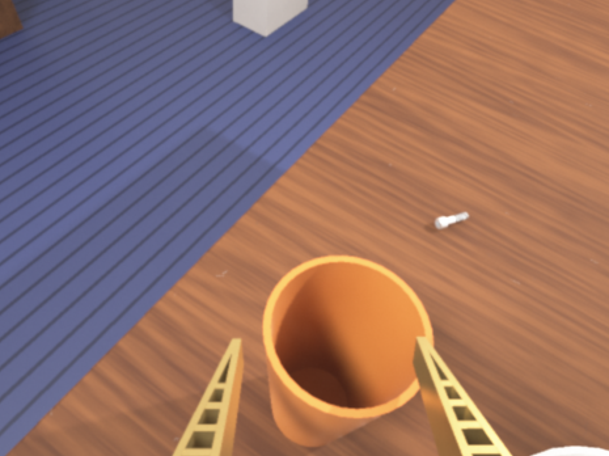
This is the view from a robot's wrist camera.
What's the camera depth reading for the bolt @ (449, 220)?
Approx. 36 centimetres.
Where along the depth axis is the cup @ (339, 347), counting from the camera?
Approx. 25 centimetres.
Quick one: depth of the spot at (558, 191)?
Approx. 40 centimetres.
What distance separates the cup @ (339, 347) from the bolt @ (449, 220)?
Approx. 16 centimetres.
Tell me the distance between the spot at (373, 286) and the spot at (274, 254).
Approx. 14 centimetres.
Is the spot at (373, 286) set back farther from the camera than the spot at (274, 254)?
No.
Which is closer to where the photo was taken from, the spot at (152, 43) or the spot at (182, 267)?
The spot at (182, 267).
The spot at (181, 206): more than 55 centimetres from the lens or not?
Yes.
